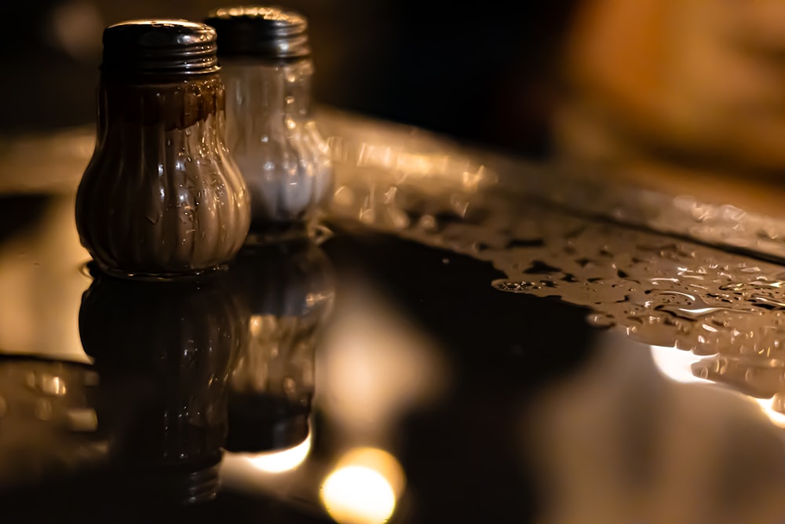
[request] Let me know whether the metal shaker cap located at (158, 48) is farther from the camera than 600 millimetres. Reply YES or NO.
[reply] NO
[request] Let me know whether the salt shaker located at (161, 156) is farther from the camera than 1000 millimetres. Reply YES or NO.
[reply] NO
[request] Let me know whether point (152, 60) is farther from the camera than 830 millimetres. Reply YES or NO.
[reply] NO
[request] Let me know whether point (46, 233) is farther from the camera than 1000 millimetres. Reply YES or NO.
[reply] NO
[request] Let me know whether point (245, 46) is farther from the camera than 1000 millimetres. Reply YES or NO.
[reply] NO
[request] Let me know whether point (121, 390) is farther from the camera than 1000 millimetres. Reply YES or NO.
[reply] NO
